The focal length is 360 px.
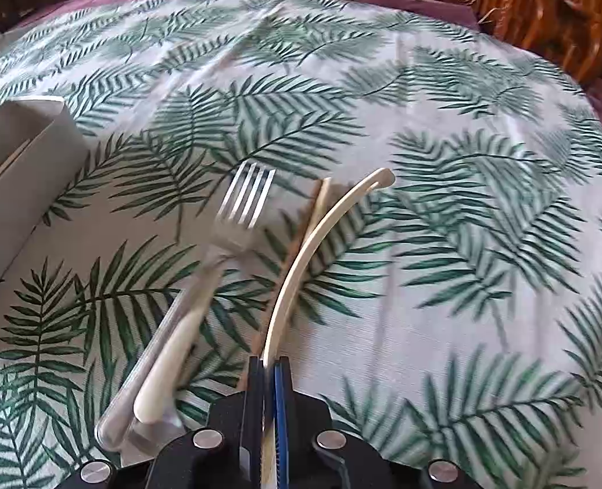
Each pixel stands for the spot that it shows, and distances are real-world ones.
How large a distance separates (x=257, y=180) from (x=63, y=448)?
205 millimetres

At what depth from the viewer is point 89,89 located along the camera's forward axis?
1.061 feet

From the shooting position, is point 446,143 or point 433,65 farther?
point 433,65

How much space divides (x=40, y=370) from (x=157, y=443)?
8.6 cm

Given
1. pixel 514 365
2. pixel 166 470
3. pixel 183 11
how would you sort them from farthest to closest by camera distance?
pixel 183 11
pixel 514 365
pixel 166 470

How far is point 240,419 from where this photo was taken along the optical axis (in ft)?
0.286

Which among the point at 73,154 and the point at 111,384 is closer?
the point at 111,384

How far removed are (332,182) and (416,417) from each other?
155 millimetres

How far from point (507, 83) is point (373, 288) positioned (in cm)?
35.8

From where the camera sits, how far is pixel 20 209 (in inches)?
7.66

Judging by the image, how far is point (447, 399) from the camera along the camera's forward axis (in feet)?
0.528

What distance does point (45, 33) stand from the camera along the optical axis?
498mm

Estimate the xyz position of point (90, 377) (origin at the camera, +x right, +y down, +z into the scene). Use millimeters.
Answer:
(-112, 69, 158)

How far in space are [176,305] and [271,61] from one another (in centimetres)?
27.6

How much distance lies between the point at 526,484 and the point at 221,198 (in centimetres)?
25.4

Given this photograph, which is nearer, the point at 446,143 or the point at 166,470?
the point at 166,470

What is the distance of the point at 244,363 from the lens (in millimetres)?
169

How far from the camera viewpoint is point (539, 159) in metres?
0.278

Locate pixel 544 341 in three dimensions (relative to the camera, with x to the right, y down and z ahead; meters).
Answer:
(0.154, 0.055, 0.179)

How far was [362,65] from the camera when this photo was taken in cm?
34.2

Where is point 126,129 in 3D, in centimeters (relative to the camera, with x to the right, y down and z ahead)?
(-14.9, -10.4, 27.5)

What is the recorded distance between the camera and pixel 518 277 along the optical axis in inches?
8.02

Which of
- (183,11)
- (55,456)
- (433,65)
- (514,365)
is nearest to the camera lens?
(55,456)
